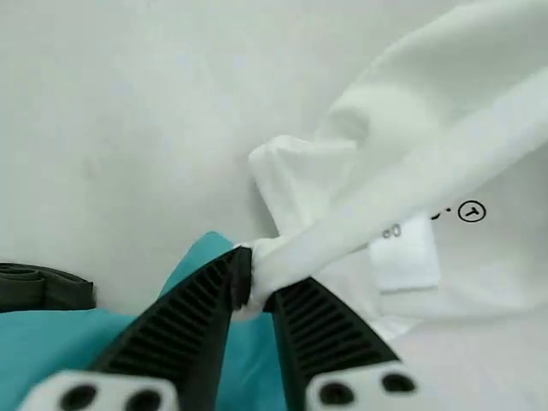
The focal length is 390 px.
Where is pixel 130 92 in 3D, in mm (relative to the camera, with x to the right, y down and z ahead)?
(-96, -75, 260)

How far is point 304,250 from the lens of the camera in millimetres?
121

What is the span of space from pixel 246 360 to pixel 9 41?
0.296 m

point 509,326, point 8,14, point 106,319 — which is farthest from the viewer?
point 8,14

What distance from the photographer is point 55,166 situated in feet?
0.937

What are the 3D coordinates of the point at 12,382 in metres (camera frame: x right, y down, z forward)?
(-0.152, 0.104, 0.224)

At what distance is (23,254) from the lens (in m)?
0.300

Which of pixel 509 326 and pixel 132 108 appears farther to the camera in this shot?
pixel 132 108

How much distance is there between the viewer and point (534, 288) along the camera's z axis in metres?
0.189

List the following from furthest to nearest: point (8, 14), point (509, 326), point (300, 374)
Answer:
point (8, 14)
point (509, 326)
point (300, 374)

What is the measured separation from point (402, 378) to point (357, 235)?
0.049m

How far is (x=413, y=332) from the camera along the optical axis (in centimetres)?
20.7

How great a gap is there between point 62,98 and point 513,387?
1.092 feet

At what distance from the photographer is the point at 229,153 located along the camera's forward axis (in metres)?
0.238

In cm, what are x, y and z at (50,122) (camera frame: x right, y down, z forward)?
(-16.4, -6.0, 28.5)

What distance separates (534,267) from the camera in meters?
0.188

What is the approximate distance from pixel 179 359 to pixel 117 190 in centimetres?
20.4

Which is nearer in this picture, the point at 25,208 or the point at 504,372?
the point at 504,372

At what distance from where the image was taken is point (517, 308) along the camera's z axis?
191 millimetres

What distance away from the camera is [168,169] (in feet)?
0.827

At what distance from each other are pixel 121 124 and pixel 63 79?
0.202ft

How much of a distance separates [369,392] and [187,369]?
3.8 centimetres

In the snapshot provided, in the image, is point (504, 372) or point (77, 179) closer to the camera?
point (504, 372)
